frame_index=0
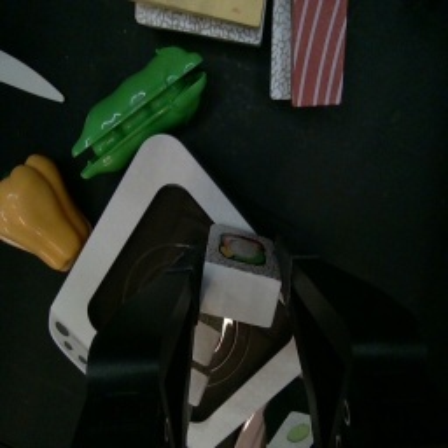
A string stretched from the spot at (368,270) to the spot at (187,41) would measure 0.163 meters.
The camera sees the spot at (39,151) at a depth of 0.195 meters.
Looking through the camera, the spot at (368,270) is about 0.187 meters away.
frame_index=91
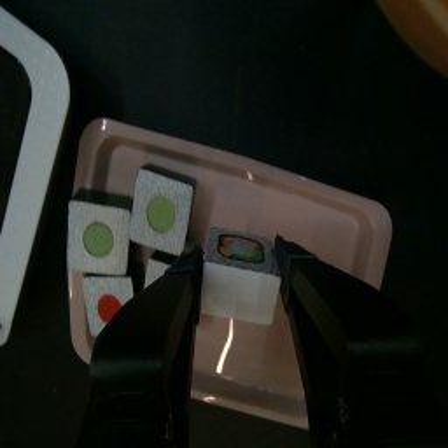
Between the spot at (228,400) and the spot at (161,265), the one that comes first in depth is the spot at (161,265).
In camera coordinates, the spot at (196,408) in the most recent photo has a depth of 0.224 meters.
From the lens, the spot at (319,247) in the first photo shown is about 0.187 meters away.
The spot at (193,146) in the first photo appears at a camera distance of 0.181 meters.
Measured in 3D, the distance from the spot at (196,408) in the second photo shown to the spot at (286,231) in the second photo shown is 0.133 meters.
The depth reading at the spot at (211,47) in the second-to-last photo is 0.165 meters.
